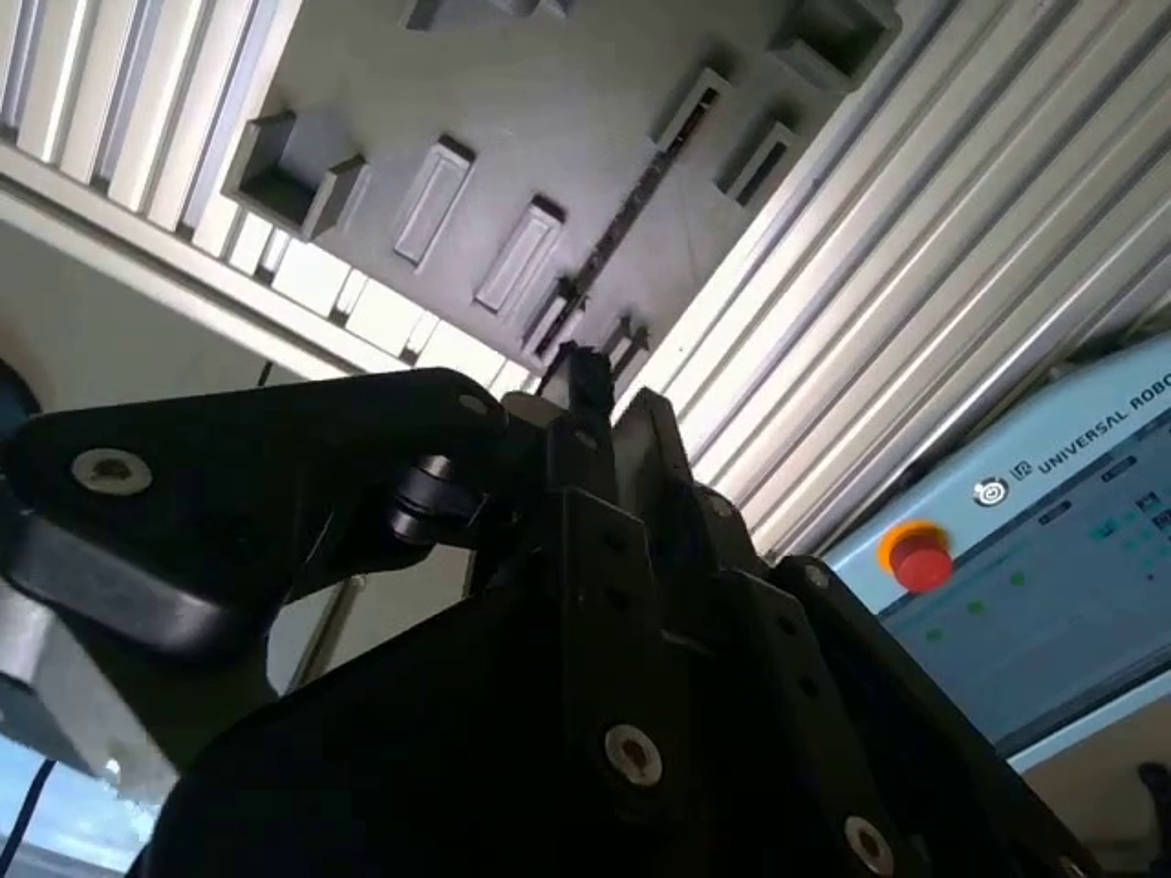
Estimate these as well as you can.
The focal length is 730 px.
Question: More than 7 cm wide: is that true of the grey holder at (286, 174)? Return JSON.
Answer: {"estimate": false}

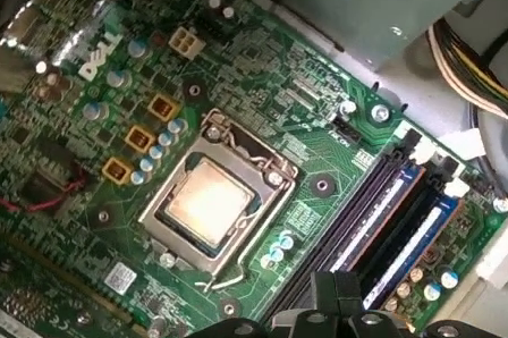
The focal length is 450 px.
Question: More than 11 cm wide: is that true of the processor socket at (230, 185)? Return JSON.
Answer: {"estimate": false}

